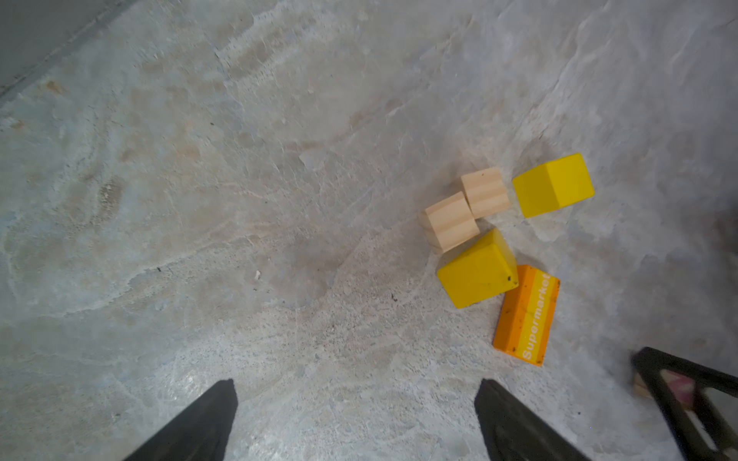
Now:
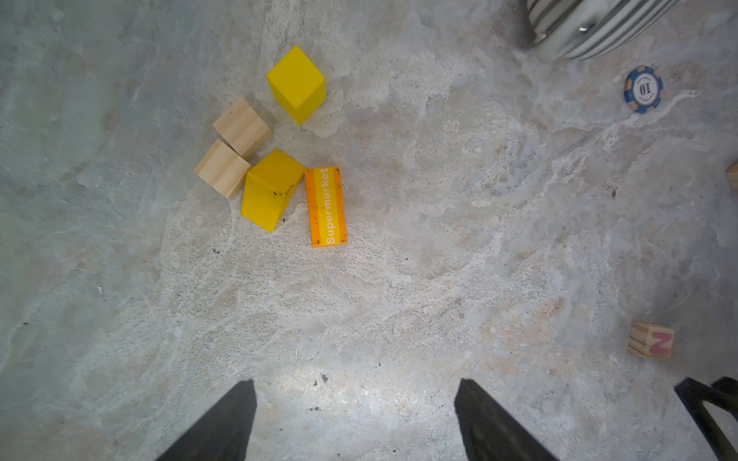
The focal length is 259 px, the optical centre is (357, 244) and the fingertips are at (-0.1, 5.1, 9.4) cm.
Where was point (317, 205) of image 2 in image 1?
[527, 308]
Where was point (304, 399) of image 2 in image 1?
out of view
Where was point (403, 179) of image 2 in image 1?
[601, 323]
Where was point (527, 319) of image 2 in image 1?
out of view
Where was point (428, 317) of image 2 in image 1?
out of view
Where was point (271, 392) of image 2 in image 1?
out of view
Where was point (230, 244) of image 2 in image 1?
[410, 298]
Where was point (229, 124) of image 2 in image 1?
[477, 184]
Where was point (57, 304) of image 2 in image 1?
[204, 266]
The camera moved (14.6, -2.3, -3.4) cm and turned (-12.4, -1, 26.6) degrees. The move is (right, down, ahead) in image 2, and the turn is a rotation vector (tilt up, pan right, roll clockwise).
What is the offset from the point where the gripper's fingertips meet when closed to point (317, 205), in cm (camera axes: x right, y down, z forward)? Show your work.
In image 1: (527, 308)
Lens distortion: small
Corrected for the turn = (527, 308) rotated by (12.4, 1, -26.6) degrees = (532, 169)
Shift in x = 532 - 317 = 215 px
Pixels from centre = 532 - 357 = 175 px
Depth = (focal length × move right - pixels from centre × move ahead) / shift = (259 × 14.6 - 175 × (-3.4)) / 215 = (3781.4 - (-595)) / 215 = 4376.4 / 215 = 20.4 cm
Right of the camera ≈ -3.2 cm
Down from the camera ≈ -2.9 cm
From the fingertips = (right, down, depth) - fingertips = (-3.2, -2.9, 20.4) - (-0.1, 5.1, 9.4) = (-3.1, -8.0, 11.0) cm
Between the fingers? no
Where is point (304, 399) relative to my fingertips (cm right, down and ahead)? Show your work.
In image 1: out of view, so can't triangulate
Estimated depth ≈ 22.4 cm
Right of the camera ≈ -4.5 cm
Down from the camera ≈ 12.5 cm
From the fingertips = (right, down, depth) - fingertips = (-4.5, 12.5, 22.4) - (-0.1, 5.1, 9.4) = (-4.4, 7.4, 13.0) cm
Between the fingers? no
